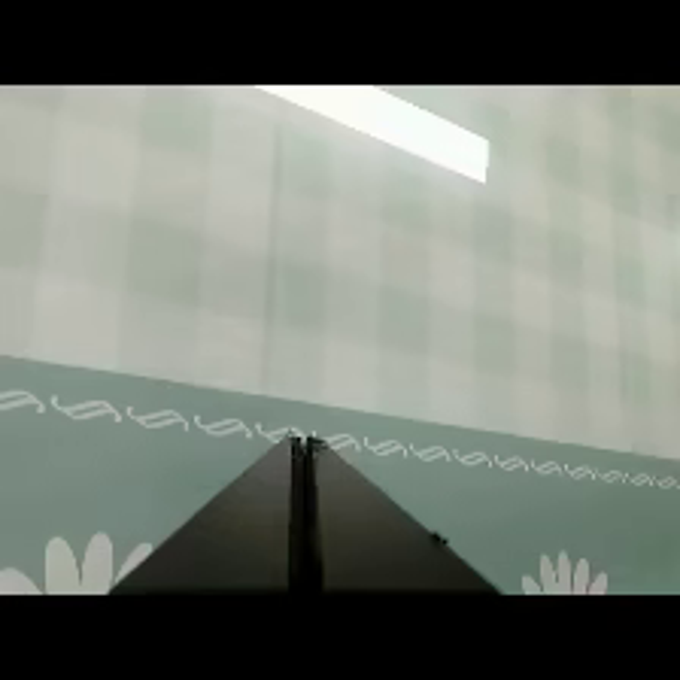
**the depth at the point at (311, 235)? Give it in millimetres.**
Around 417 millimetres.

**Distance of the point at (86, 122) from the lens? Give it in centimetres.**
It's roughly 35 centimetres from the lens.

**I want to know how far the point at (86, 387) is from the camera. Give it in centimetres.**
Roughly 33 centimetres from the viewpoint.

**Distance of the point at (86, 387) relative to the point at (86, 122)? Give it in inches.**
~5 inches

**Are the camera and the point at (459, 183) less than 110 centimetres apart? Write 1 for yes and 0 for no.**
1

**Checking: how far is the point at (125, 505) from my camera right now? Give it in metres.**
I'd say 0.33 metres.

